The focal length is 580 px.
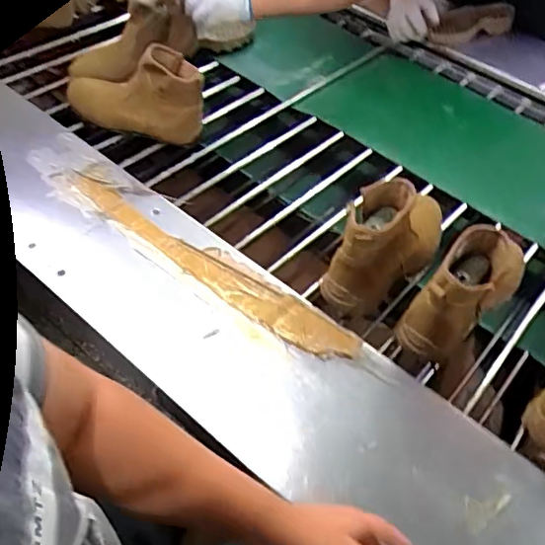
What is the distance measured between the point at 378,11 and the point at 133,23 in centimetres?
55.0

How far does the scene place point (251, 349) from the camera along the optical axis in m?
0.78

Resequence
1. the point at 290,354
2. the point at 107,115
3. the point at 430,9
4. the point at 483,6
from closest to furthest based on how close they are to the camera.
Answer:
the point at 290,354
the point at 107,115
the point at 430,9
the point at 483,6

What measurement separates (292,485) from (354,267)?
0.30 m

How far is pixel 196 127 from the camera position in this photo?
1.01 metres

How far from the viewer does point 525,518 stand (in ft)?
2.19

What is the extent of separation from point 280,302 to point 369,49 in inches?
33.82

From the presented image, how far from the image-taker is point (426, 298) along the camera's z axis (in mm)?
761

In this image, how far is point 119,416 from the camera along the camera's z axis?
1.696 ft

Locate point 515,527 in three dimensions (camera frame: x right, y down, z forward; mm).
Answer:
(276, 290, 657)

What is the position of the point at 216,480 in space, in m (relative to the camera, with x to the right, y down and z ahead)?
(-0.051, 0.190, 0.530)

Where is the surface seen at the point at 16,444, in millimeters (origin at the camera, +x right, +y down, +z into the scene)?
(-142, 96, 321)

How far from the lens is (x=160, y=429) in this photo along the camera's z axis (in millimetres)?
530

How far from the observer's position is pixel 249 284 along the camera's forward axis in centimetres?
84.5

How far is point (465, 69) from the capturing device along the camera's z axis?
1.35 m

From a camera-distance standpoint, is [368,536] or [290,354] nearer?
[368,536]

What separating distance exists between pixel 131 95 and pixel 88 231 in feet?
0.90

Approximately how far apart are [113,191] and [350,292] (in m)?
0.41

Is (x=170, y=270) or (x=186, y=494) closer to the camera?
(x=186, y=494)

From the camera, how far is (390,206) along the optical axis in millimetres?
826

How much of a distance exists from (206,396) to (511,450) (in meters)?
0.39

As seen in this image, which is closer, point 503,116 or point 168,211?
point 168,211

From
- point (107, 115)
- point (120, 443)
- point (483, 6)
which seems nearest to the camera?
point (120, 443)
